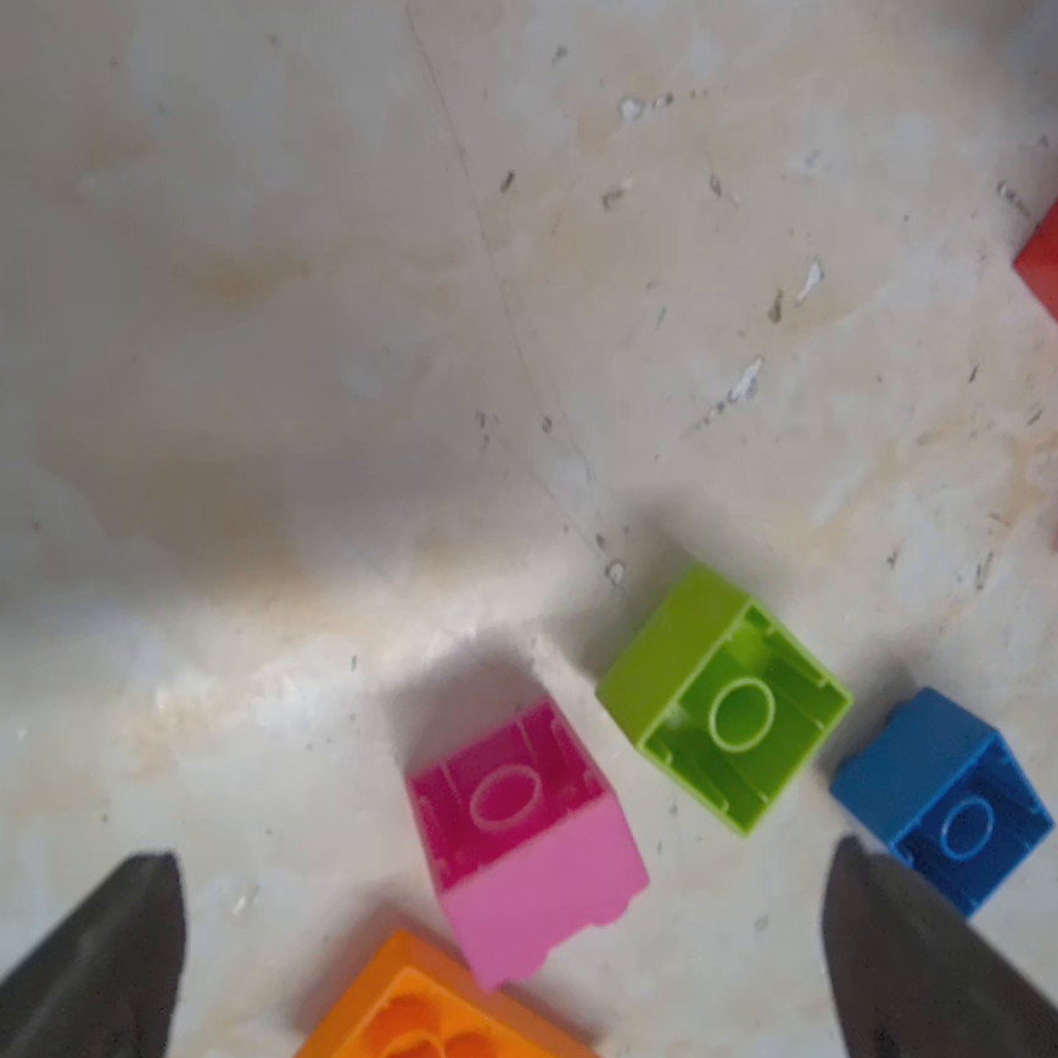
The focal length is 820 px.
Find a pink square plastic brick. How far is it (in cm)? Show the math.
Location: (536, 862)
Edge pixels: (438, 894), (614, 794)
Size in pixels = sqrt((614 - 438)^2 + (894 - 794)^2) = 202 px
Actual size ≈ 3.1 cm
Depth = focal length * actual size / size in pixels = 820 * 3.1 / 202 = 12.6 cm
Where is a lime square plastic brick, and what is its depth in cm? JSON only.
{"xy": [722, 699], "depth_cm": 15.1}
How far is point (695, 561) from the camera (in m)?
0.159
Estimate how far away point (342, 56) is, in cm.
12.6
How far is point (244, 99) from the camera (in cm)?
12.3
